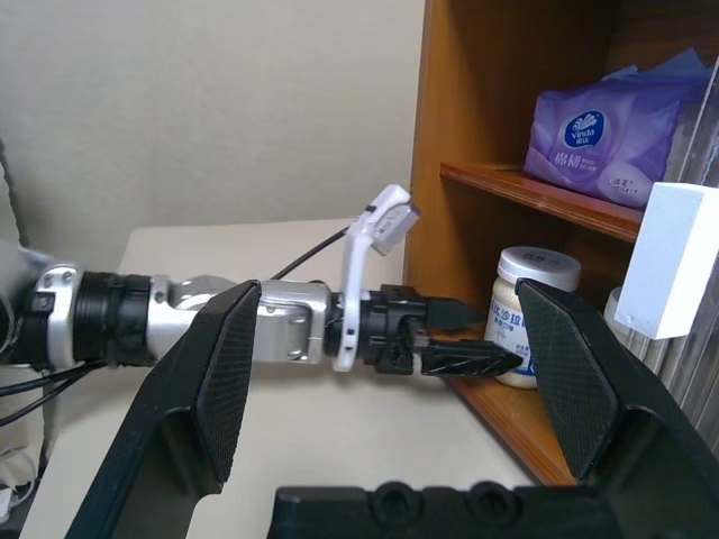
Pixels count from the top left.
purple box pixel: (621, 140)
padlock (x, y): not in frame
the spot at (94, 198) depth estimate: 0.796 m
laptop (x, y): no laptop in view
